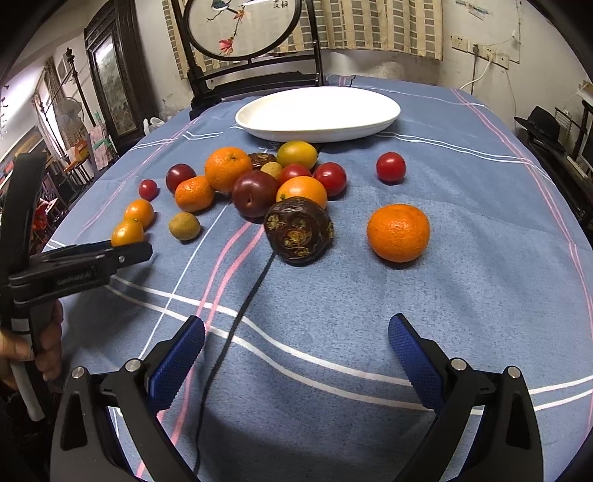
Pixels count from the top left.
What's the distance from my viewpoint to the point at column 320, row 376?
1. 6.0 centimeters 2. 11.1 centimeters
2. 11.1 centimeters
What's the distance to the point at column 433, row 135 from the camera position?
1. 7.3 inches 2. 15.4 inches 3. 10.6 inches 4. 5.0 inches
3. 10.6 inches
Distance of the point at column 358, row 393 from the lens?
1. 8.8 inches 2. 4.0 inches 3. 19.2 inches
2. 4.0 inches
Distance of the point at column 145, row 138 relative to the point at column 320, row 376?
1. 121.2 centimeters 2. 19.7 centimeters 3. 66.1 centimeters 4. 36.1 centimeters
3. 66.1 centimeters
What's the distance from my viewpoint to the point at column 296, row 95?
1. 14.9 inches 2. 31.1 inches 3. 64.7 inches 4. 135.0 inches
1. 14.9 inches
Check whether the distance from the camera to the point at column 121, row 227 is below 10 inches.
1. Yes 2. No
1. Yes
